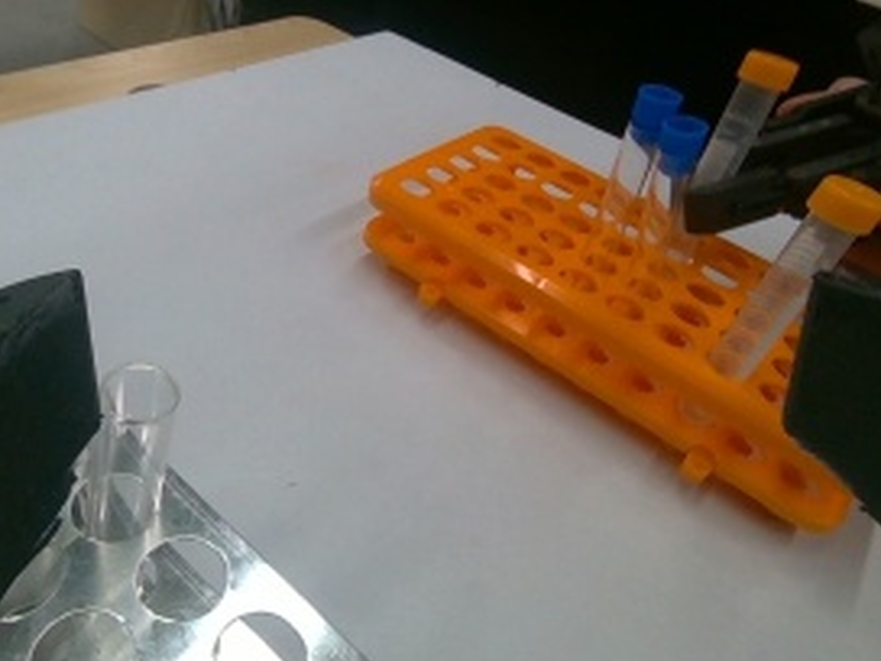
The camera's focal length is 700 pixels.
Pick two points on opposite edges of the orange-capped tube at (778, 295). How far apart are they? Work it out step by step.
Real size ≈ 8.4 cm
Edges: (721, 372), (861, 185)
Size in the image = √((861 - 721)² + (372 - 185)²) = 234 px
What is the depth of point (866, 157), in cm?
30.0
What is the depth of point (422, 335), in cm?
33.2
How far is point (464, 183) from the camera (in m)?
0.354
